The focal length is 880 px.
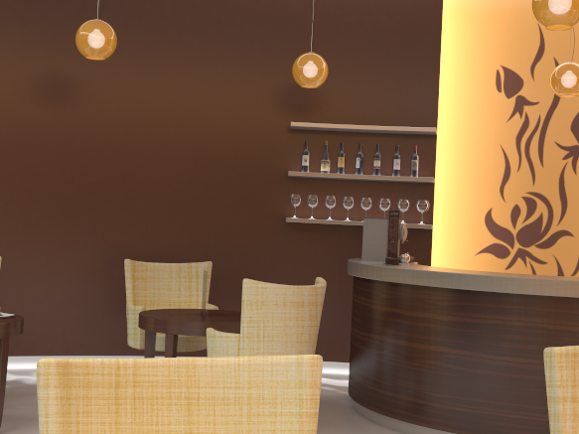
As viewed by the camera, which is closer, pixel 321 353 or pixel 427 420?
pixel 427 420

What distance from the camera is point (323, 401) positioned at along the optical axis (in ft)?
22.3

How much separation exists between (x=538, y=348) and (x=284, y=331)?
5.08 ft

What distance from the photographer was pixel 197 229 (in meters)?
8.08

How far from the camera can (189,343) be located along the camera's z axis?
6.72m

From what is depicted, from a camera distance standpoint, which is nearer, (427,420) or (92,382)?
(92,382)

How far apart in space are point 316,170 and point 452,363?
120 inches

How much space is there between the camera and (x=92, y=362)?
219 centimetres

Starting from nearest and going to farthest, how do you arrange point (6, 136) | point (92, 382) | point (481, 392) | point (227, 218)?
point (92, 382) → point (481, 392) → point (6, 136) → point (227, 218)

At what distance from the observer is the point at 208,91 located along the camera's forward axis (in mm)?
8095

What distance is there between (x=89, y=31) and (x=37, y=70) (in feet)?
5.13

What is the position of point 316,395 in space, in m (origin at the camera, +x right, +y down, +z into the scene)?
(0.07, 0.46, 2.29)

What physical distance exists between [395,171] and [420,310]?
96.6 inches

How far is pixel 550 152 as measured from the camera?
848 centimetres

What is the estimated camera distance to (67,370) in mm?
2088

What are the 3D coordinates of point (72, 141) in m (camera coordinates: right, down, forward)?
(-1.91, -0.67, 7.78)

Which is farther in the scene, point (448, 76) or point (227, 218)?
point (448, 76)

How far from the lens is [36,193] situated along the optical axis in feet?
25.2

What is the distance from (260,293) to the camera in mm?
5258

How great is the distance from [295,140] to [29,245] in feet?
8.41

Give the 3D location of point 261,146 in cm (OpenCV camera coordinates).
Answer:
(-26, -65, 816)

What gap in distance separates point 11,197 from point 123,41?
1.71 meters

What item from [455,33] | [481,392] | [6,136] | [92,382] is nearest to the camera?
[92,382]
